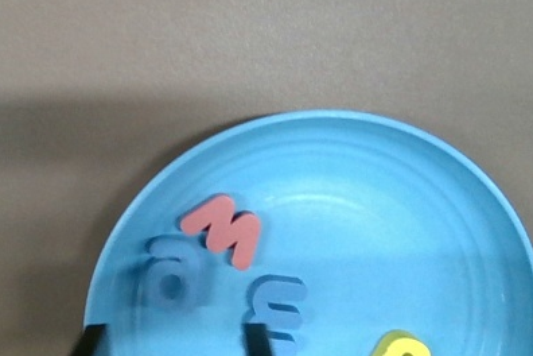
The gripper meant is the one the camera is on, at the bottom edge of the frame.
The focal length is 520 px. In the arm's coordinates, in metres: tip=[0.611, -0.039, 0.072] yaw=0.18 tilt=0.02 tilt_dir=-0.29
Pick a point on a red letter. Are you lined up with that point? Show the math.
Red letter: at (229, 231)
Where the gripper would land: (181, 275)
Offset right in the image ≈ 0.022 m
Offset up in the image ≈ 0.019 m
Image right, in the arm's axes = (cos(yaw), sin(yaw)) = (cos(0.18), sin(0.18)) = (0.984, 0.179)
Image up, in the arm's axes = (-sin(yaw), cos(yaw)) = (-0.179, 0.984)
Move = offset right × image right + offset up × image up = 0.022 × (0.984, 0.179) + 0.019 × (-0.179, 0.984) = (0.018, 0.023) m
Goal = tip + move = (0.611, -0.039) + (0.018, 0.023) = (0.629, -0.016) m
Length of the move = √(0.018² + 0.023²) = 0.029 m
Lined up (within 0.02 m)? 0.029 ≥ 0.02, so no
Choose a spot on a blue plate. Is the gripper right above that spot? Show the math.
Blue plate: at (388, 233)
Where the gripper would land: (181, 275)
Offset right in the image ≈ 0.093 m
Offset up in the image ≈ 0.016 m
Image right, in the arm's axes = (cos(yaw), sin(yaw)) = (cos(0.18), sin(0.18)) = (0.984, 0.179)
Image up, in the arm's axes = (-sin(yaw), cos(yaw)) = (-0.179, 0.984)
Move = offset right × image right + offset up × image up = 0.093 × (0.984, 0.179) + 0.016 × (-0.179, 0.984) = (0.089, 0.032) m
Goal = tip + move = (0.611, -0.039) + (0.089, 0.032) = (0.700, -0.007) m
Length of the move = √(0.089² + 0.032²) = 0.095 m
Lined up (within 0.02 m)? 0.095 ≥ 0.02, so no
